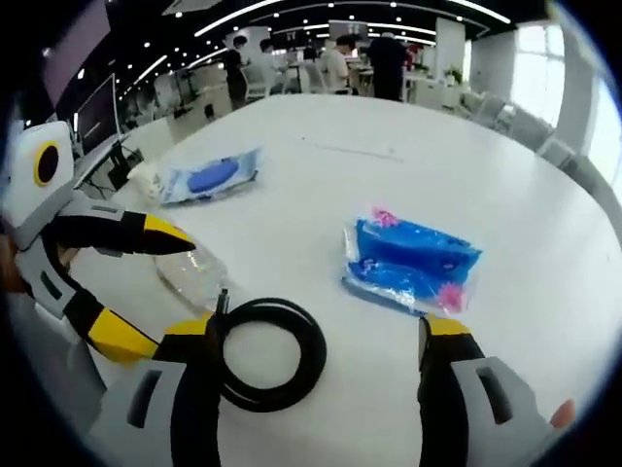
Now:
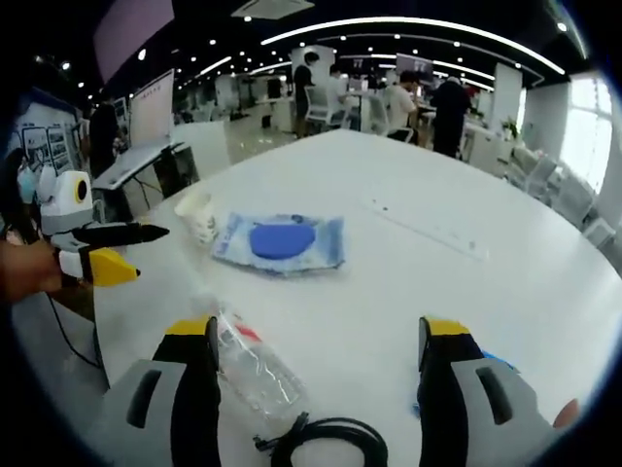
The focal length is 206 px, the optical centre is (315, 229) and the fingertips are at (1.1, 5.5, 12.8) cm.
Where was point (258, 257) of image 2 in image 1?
[193, 193]
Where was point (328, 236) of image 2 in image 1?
[248, 161]
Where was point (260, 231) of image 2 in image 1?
[195, 175]
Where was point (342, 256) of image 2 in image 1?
[255, 168]
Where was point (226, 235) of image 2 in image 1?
[170, 187]
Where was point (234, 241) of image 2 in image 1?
[176, 189]
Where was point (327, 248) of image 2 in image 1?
[246, 169]
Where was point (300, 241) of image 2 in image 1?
[225, 171]
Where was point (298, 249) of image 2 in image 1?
[224, 177]
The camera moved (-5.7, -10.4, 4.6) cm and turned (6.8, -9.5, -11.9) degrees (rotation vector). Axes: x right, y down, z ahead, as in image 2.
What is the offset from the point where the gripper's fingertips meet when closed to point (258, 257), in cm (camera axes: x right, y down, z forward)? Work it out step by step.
Same point in image 1: (193, 193)
Lens distortion: too large to triangulate
Depth by eye ≈ 30.6 cm
Right of the camera ≈ -8.9 cm
Down from the camera ≈ 4.3 cm
From the fingertips = (right, down, depth) − fingertips = (-8.9, 4.3, 30.6) − (1.1, 5.5, 12.8) = (-10.0, -1.2, 17.8) cm
If I closed now, would that point be between the fingertips? no
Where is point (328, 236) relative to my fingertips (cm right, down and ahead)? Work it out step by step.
Same point in image 1: (248, 161)
Lens distortion: too large to triangulate
Depth by eye ≈ 31.4 cm
Right of the camera = (x − centre x) × depth / focal length = (328 − 315) × 31.4 / 206 = 2.0 cm
Down from the camera = (y − centre y) × depth / focal length = (236 − 229) × 31.4 / 206 = 1.1 cm
From the fingertips = (right, down, depth) − fingertips = (2.0, 1.1, 31.4) − (1.1, 5.5, 12.8) = (0.9, -4.4, 18.6) cm
If I closed now, would that point be between the fingertips? no
